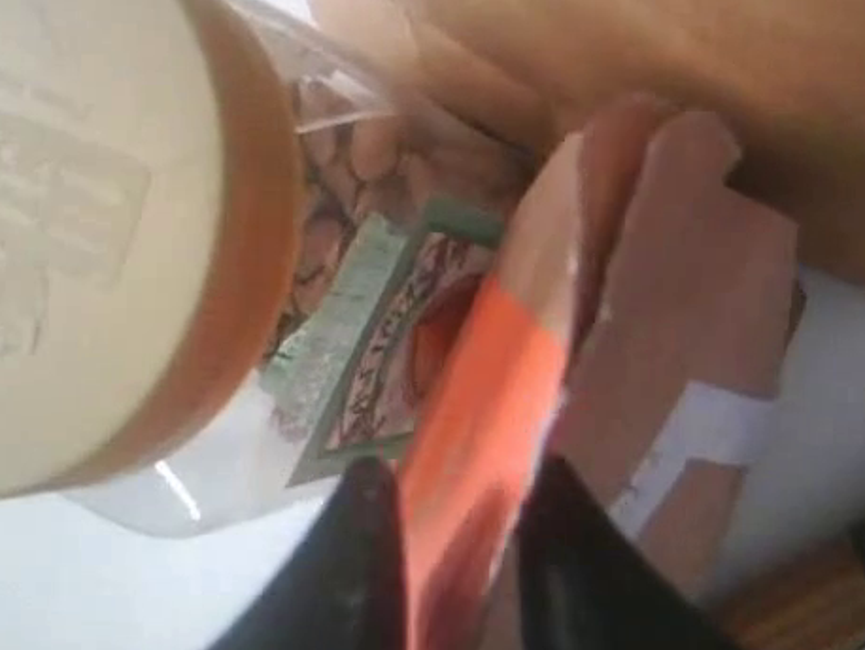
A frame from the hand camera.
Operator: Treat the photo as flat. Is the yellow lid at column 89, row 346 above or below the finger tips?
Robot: In the photo, the yellow lid at column 89, row 346 is above the finger tips.
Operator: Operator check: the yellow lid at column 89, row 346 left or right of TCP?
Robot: The yellow lid lies to the gripper's left.
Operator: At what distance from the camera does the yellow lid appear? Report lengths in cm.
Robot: The range from the camera to the yellow lid is 12.4 centimetres.
